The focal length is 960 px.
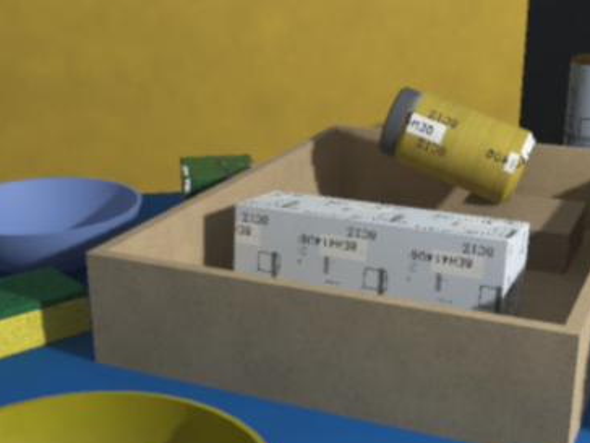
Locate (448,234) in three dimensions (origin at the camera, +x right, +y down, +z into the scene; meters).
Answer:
(0.100, 0.008, 0.618)

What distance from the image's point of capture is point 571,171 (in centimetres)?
84.5

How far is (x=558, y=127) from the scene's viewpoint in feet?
7.704

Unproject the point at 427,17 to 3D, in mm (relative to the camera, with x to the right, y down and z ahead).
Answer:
(177, -272, 1283)

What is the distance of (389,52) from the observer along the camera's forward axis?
128.9cm

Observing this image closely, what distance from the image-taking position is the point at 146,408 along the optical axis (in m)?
0.449

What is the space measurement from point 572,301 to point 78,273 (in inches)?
15.15

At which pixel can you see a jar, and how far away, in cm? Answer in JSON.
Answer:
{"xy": [456, 143], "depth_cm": 77.9}

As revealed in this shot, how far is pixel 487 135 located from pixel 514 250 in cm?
17.9

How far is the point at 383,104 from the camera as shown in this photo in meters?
1.309

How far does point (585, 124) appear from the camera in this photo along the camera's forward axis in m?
0.956

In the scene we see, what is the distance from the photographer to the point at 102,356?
61.5 centimetres

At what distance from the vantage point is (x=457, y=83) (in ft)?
4.329
